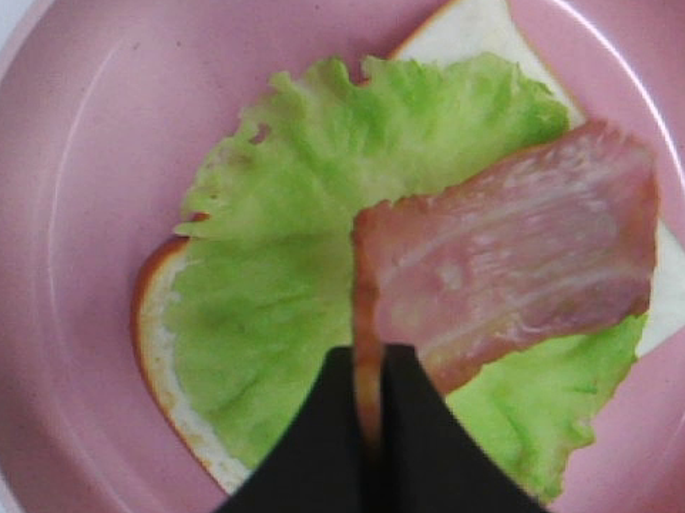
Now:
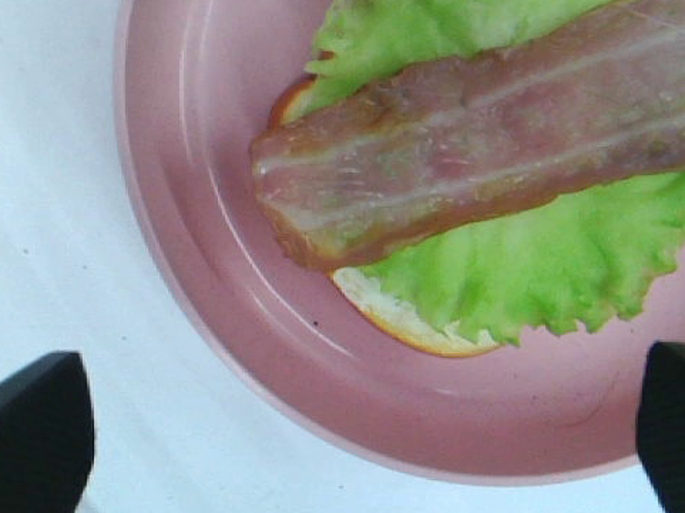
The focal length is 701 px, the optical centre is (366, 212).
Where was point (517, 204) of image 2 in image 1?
hidden
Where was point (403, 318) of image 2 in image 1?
hidden
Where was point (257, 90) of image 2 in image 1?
[124, 251]
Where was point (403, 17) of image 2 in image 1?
[283, 175]
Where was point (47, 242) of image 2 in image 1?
out of view
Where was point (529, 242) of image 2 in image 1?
hidden
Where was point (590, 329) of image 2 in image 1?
out of view
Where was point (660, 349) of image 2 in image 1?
on the gripper
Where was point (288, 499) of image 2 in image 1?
out of view
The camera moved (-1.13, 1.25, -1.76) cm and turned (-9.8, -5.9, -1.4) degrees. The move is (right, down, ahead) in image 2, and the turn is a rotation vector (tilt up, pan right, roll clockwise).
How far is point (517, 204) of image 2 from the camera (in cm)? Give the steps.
Same point in image 1: hidden, so can't triangulate
Depth by eye ≈ 17.5 cm
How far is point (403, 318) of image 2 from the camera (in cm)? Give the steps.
Same point in image 1: hidden, so can't triangulate
Depth by eye ≈ 19.8 cm
